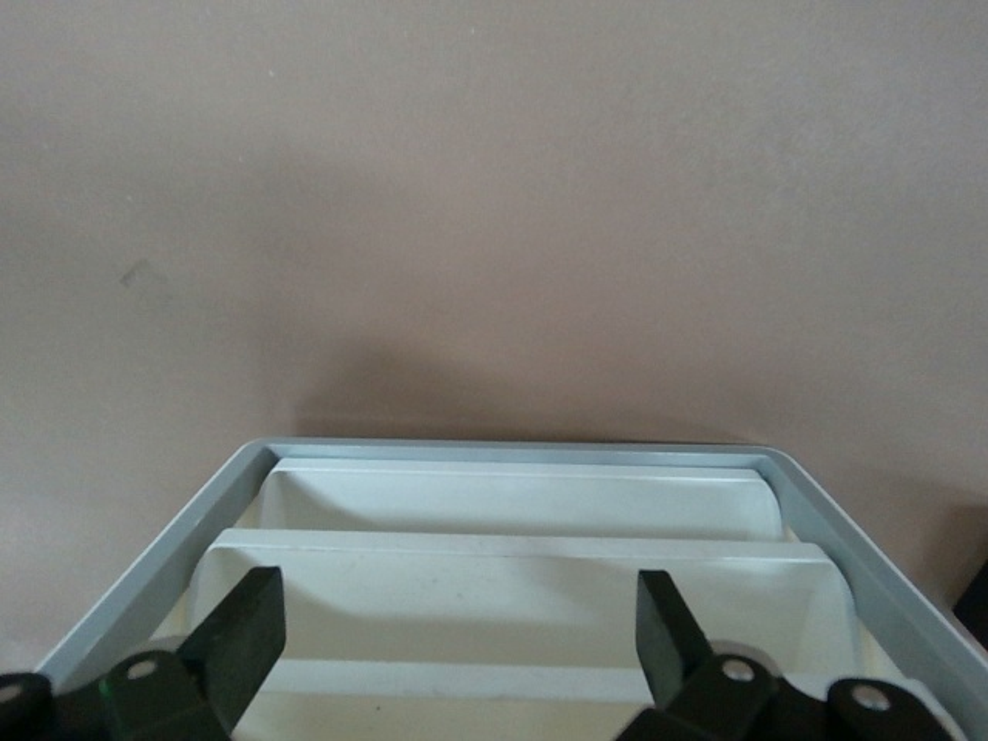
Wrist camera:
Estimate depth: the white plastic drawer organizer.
I'd say 248 millimetres.

